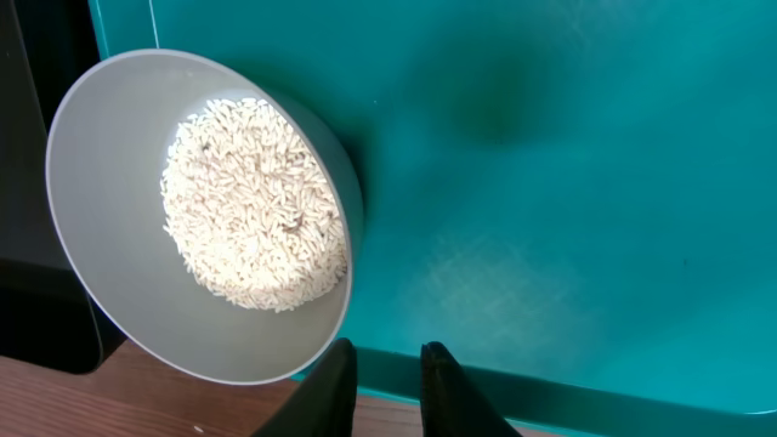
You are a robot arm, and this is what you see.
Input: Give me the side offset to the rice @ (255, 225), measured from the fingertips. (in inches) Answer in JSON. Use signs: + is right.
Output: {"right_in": -2.1}
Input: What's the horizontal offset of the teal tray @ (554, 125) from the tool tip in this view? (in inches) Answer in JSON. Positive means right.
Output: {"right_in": 2.3}
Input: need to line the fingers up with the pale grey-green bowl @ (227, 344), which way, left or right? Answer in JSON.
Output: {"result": "left"}
